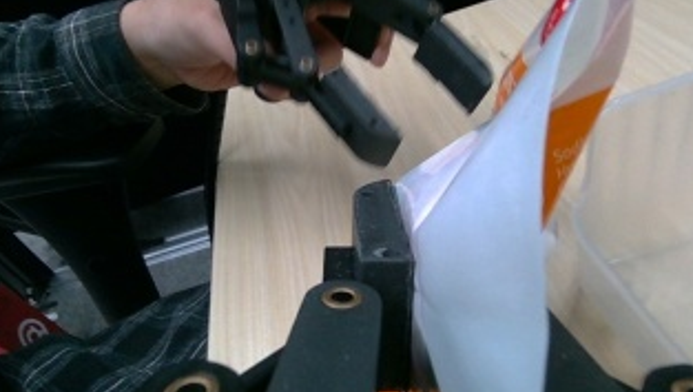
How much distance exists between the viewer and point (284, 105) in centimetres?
44.6

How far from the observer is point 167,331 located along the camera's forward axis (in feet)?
1.142

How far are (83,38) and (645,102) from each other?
301 mm

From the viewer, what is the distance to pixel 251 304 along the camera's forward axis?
28.2 cm

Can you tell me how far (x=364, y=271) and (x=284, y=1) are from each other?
0.155 meters

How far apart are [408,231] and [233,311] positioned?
217mm

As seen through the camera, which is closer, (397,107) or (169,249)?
(397,107)

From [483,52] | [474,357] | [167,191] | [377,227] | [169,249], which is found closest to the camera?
[474,357]

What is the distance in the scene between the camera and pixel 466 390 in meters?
0.064

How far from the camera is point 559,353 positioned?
0.061 metres

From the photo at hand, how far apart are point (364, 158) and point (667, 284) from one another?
158 mm

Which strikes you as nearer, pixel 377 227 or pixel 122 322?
pixel 377 227

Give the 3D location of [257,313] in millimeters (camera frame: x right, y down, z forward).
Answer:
(-50, 67, 276)

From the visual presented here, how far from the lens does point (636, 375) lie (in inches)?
7.94

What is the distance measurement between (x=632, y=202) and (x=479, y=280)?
19.4 cm

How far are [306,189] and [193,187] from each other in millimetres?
864

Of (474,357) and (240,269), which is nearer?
(474,357)

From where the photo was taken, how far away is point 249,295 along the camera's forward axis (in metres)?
0.288

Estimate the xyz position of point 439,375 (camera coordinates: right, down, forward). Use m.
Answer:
(0.013, 0.026, 0.070)

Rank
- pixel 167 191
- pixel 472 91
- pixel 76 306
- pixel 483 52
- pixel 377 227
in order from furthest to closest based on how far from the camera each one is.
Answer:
pixel 76 306, pixel 167 191, pixel 483 52, pixel 472 91, pixel 377 227

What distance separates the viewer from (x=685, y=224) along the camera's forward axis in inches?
9.40

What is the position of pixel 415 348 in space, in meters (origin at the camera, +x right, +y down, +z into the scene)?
(0.011, 0.025, 0.081)

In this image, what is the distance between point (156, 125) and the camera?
397mm
